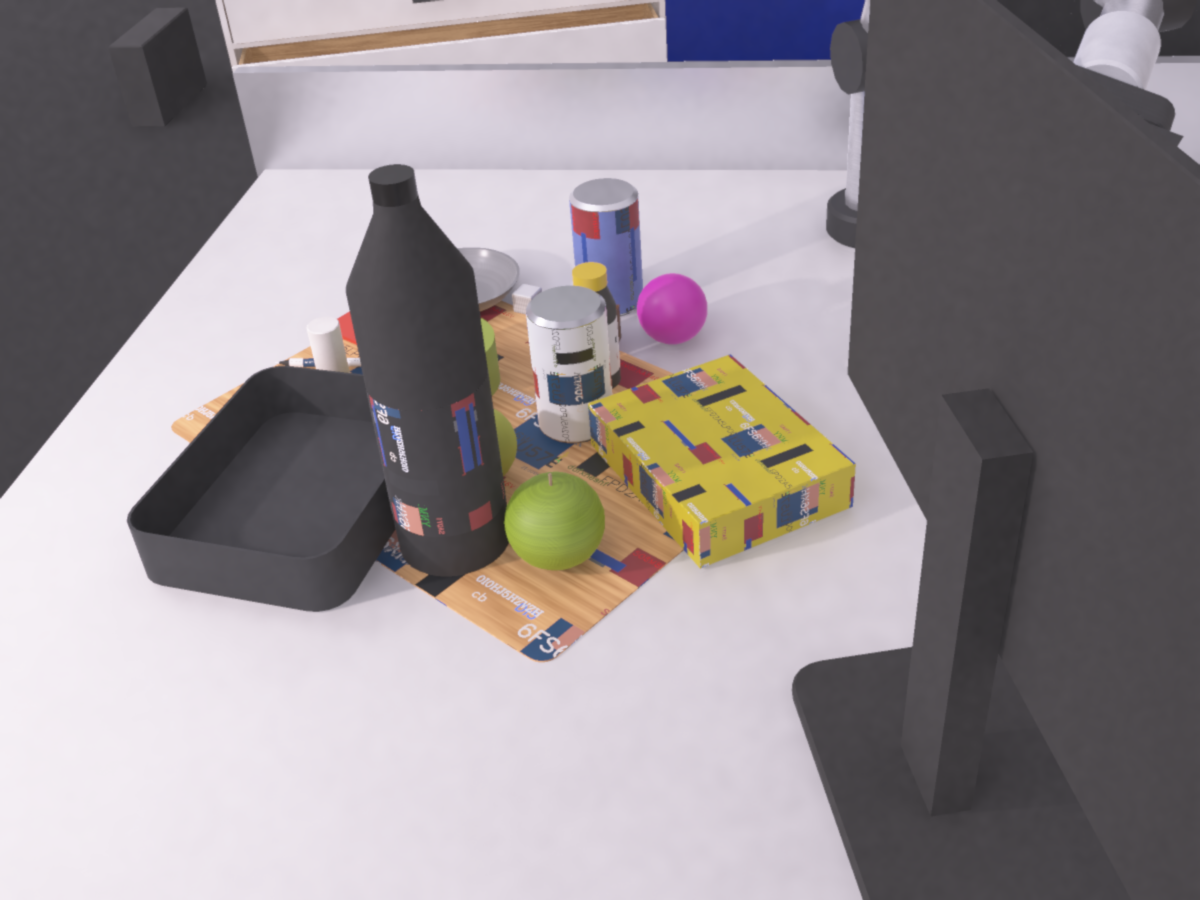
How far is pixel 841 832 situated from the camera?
0.767m

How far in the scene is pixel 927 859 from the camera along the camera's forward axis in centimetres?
74.5

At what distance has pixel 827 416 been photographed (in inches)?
43.84

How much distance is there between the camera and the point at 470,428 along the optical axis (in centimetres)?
91.0

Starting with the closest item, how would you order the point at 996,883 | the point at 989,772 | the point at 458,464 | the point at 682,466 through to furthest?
the point at 996,883 < the point at 989,772 < the point at 458,464 < the point at 682,466

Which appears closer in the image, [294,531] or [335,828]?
[335,828]

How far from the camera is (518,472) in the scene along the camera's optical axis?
3.532 ft

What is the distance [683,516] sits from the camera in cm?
96.2

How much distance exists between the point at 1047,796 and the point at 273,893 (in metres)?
0.468

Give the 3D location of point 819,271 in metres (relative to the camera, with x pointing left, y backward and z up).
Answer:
(-0.225, -1.314, 0.183)

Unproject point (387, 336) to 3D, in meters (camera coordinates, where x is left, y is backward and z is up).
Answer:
(0.141, -0.852, 0.075)

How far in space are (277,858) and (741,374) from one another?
0.541 m

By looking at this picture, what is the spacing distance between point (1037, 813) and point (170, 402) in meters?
0.833

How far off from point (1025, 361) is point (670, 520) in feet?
1.381

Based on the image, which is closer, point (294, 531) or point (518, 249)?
point (294, 531)

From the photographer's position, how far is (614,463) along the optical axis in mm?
1062

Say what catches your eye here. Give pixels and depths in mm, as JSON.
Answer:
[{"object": "bin", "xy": [272, 496], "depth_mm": 1067}, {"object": "box", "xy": [720, 459], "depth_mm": 1000}]

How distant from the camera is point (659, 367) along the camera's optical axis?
1189 millimetres
